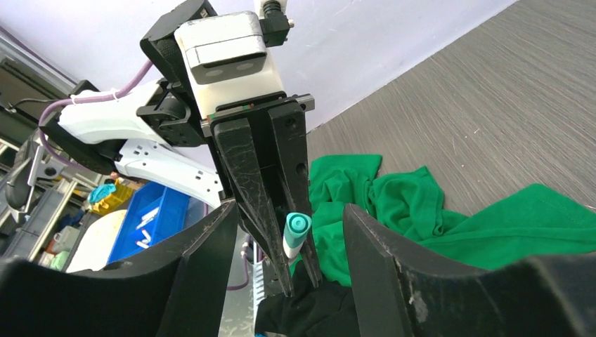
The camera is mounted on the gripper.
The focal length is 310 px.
Should you shift left or right to be lined up with the black cloth near (315, 314)?
right

Should you shift left or right to be lined up with the green cloth near (537, 222)?
right

Going 1 centimeter along the direction the fingers point: short of the black cloth near (315, 314) still? (yes/no)
yes

fingertips to the green cloth near (537, 222), forward component along the tool axis only (centimeters)?
9.7 centimeters

